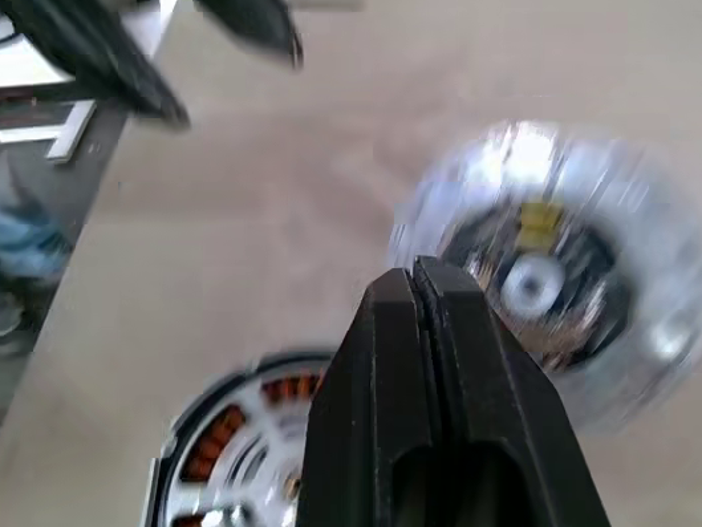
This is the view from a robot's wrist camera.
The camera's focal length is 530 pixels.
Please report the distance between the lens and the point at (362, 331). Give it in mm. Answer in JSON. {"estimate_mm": 74}
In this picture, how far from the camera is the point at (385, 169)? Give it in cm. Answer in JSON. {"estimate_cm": 25.6}
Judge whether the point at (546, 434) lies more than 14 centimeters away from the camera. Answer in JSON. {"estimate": false}
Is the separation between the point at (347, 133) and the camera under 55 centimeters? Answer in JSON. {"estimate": true}
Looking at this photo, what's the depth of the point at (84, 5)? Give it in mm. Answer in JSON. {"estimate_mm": 134}
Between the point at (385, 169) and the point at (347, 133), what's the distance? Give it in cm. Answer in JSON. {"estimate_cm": 3.5}
